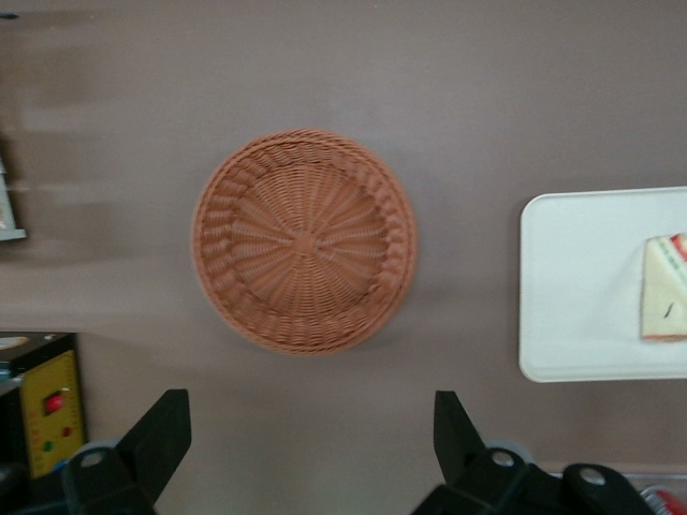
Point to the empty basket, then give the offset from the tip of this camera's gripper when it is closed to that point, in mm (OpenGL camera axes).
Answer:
[305, 239], offset (-45, 85, -412)

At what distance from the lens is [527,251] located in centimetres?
57.0

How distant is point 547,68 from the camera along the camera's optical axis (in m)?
0.535

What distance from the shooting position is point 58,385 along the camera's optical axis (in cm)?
59.3

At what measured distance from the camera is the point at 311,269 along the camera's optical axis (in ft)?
1.910

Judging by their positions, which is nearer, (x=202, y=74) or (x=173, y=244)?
(x=202, y=74)

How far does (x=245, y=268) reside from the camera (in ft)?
1.934

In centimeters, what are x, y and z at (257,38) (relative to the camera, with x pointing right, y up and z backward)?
(-11.9, 29.9, -55.0)

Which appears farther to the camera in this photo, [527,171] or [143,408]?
[143,408]

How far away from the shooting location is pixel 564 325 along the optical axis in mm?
583

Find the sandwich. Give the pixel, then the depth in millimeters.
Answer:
[666,288], 566 millimeters

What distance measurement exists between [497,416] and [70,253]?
26.63 inches

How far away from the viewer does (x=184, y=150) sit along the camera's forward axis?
1.898ft

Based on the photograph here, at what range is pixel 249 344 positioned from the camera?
2.026ft

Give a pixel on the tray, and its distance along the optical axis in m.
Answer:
(579, 322), 0.581 m

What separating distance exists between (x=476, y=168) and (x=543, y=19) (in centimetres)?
20.1

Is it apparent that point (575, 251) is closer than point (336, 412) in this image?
Yes

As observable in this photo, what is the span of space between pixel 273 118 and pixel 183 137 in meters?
0.130

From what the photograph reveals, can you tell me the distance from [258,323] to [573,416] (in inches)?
18.76

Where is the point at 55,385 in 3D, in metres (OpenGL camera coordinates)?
(-0.412, -0.174, -0.586)
